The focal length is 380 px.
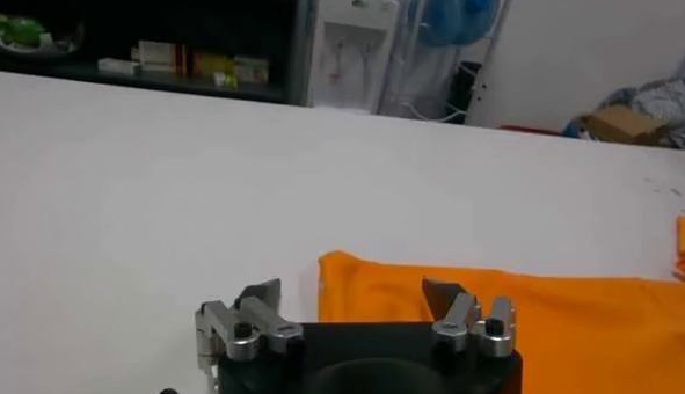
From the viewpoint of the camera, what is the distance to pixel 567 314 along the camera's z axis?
9.88 inches

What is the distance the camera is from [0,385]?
0.157 m

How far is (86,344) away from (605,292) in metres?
0.330

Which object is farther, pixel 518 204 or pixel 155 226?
pixel 518 204

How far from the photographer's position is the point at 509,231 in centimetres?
32.8

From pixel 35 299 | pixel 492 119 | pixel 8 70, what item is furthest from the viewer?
pixel 492 119

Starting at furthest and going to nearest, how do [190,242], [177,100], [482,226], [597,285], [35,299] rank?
[177,100]
[482,226]
[597,285]
[190,242]
[35,299]

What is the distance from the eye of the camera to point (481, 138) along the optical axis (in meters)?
0.514

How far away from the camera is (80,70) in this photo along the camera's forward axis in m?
1.414

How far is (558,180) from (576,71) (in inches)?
77.95

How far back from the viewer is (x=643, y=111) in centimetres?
202.2

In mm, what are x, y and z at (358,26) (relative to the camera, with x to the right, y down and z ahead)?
(58, -615, 1369)

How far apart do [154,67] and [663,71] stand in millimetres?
2614

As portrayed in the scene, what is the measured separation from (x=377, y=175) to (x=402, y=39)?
162.9 centimetres

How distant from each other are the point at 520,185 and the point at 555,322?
0.654ft

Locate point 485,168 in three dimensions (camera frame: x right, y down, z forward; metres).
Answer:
(0.162, -0.032, 0.433)

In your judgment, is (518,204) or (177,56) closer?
(518,204)

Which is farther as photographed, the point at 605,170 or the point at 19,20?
the point at 19,20

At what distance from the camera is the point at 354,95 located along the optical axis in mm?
1537

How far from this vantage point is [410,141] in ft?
1.509

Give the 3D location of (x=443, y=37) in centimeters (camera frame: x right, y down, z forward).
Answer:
(38.6, -61.1, 146.0)

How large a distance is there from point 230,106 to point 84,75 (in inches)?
50.56

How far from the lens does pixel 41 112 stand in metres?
0.365
